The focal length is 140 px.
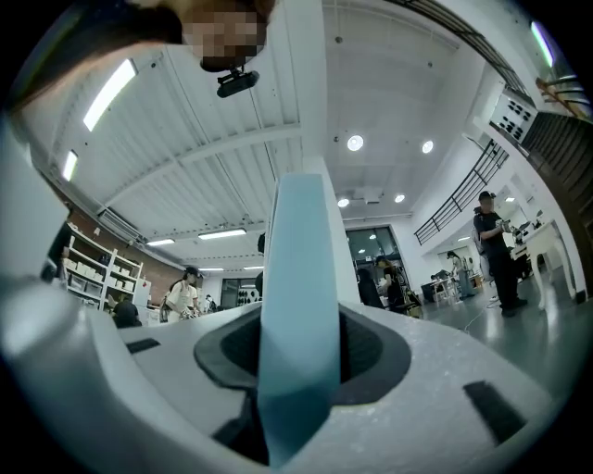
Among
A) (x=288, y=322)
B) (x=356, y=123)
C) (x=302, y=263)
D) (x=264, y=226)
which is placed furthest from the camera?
(x=356, y=123)

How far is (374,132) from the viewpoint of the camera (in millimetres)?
3777

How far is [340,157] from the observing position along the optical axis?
15.269 ft

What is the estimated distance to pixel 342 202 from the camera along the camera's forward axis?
6091mm

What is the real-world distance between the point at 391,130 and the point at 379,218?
4.377 meters

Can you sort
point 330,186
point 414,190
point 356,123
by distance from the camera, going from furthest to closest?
point 414,190
point 356,123
point 330,186

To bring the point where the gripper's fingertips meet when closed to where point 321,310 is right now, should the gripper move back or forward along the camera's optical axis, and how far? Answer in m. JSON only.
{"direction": "back", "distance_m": 0.032}

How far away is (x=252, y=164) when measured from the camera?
192.2cm

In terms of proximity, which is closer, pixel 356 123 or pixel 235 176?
pixel 235 176

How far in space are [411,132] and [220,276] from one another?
9.181 meters

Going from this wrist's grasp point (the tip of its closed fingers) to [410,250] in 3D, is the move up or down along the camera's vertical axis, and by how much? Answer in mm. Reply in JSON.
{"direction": "down", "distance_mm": 760}

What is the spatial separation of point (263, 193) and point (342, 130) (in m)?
3.566

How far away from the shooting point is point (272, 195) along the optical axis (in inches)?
98.94

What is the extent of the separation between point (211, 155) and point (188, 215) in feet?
6.482

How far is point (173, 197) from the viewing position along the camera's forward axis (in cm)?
225.5

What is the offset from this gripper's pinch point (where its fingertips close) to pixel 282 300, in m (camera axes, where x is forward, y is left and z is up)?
(-0.032, 0.002, 0.015)

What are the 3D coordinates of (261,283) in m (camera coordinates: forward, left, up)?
(1.185, 0.319, -0.453)

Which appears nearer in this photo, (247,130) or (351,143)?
(247,130)

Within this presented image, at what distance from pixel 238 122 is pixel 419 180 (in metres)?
7.270

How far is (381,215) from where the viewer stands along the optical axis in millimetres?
6629

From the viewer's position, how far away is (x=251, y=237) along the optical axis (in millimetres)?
3762

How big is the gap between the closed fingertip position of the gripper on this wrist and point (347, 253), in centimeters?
94.7

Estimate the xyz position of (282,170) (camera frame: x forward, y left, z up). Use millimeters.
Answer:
(2069, 240, 976)

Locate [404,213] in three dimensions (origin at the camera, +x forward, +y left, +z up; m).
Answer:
(6.449, -5.779, 1.068)

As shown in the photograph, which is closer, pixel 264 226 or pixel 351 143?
pixel 264 226

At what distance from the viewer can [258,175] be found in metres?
2.104
